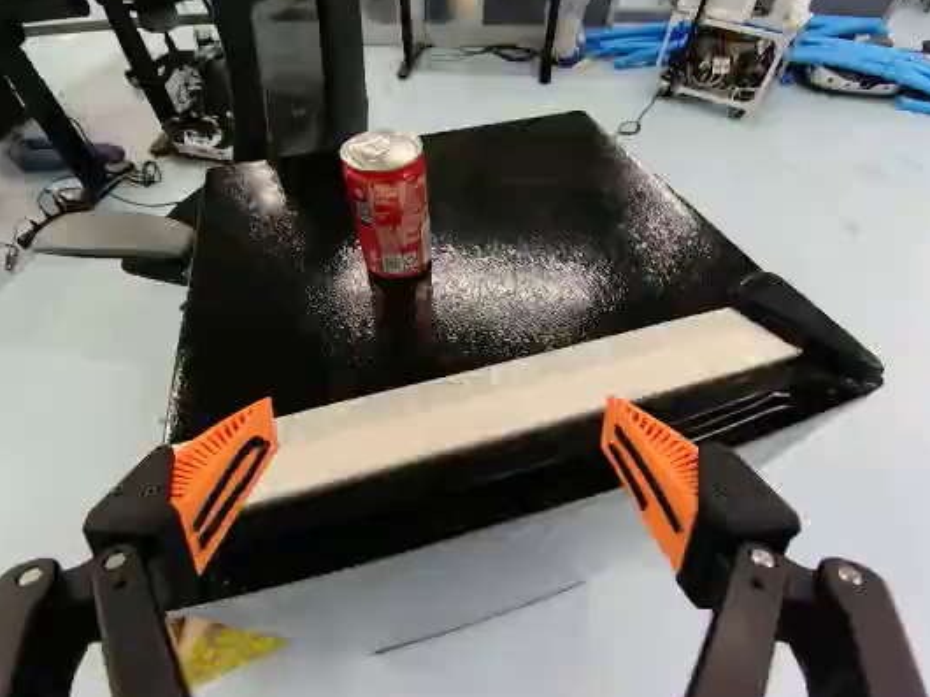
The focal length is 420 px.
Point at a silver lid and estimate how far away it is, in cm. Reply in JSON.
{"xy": [376, 150], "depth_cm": 28.0}
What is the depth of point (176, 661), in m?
0.086
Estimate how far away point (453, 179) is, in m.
0.446
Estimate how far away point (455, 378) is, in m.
0.286
